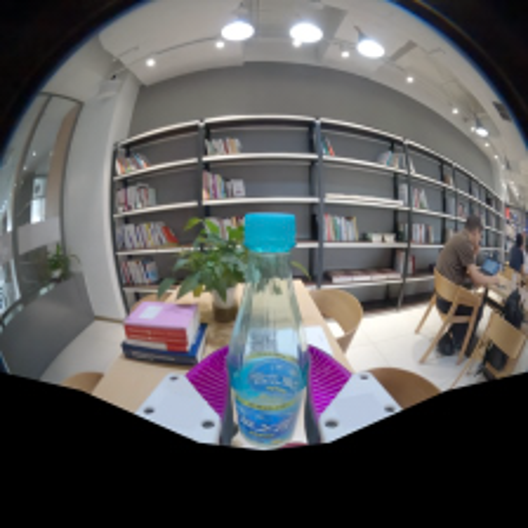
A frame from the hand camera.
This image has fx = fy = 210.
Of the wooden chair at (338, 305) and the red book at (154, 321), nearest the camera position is the red book.
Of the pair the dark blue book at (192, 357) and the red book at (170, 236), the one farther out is the red book.
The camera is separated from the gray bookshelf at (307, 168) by 195.4 centimetres.
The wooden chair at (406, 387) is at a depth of 38.1 centimetres.
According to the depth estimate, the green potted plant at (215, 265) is 58.4 centimetres from the camera.
